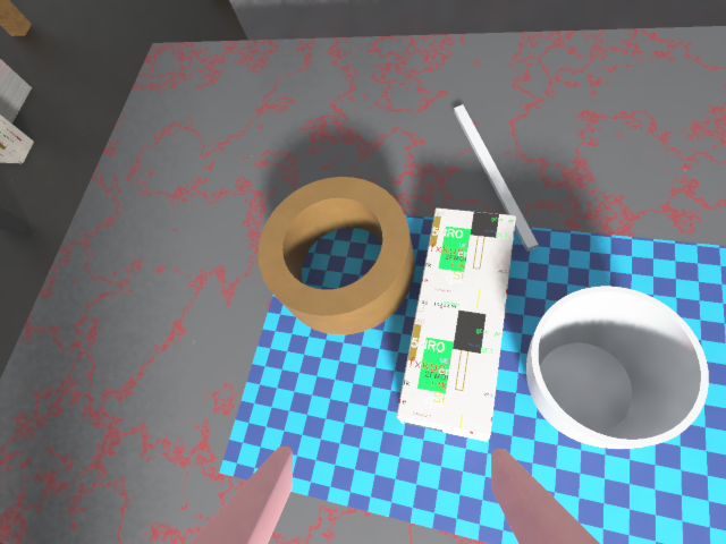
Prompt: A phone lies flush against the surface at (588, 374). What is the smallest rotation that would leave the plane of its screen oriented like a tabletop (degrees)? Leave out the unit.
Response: 0

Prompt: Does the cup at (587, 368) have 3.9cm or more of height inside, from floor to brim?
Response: Yes.

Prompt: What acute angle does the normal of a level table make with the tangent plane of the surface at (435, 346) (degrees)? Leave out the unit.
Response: 90

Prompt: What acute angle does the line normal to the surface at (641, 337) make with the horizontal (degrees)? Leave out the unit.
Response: 7

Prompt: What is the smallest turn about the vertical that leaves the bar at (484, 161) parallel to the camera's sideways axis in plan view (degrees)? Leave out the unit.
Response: 73

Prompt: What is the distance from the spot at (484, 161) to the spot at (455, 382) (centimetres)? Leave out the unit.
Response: 19.8

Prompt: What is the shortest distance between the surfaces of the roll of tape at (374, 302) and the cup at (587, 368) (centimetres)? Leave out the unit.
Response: 9.7

